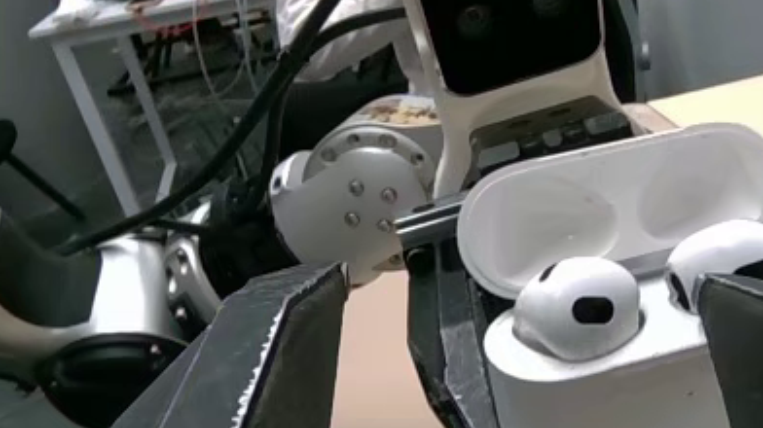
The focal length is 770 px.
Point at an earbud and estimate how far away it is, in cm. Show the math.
Position in the image: (579, 314)
Edge pixels: (514, 310), (639, 310)
Size in pixels = 639 - 514 = 125 px
True size ≈ 1.9 cm
Distance = focal length * true size / size in pixels = 770 * 1.9 / 125 = 11.7 cm
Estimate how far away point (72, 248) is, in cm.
32.4
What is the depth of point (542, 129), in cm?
18.7
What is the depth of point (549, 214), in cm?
14.4
